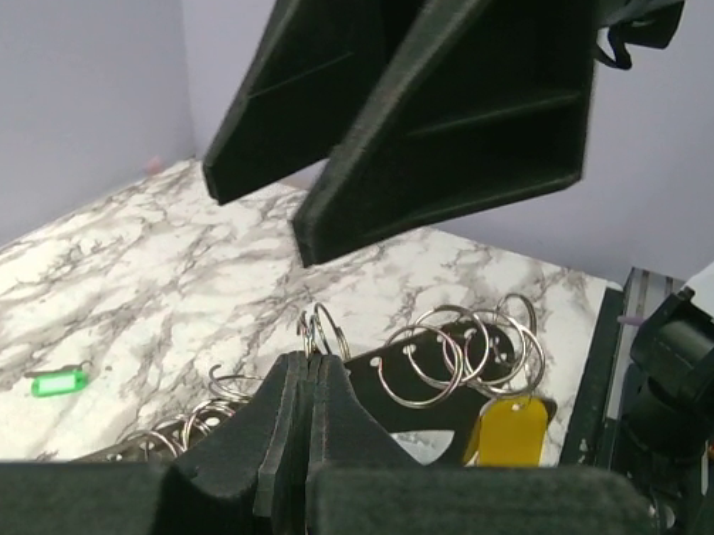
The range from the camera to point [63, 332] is 22.7 in.
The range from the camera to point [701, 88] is 24.9 in.
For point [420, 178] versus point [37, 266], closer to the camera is point [420, 178].
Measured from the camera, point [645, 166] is 27.4 in away.
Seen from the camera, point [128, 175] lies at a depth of 34.9 in.
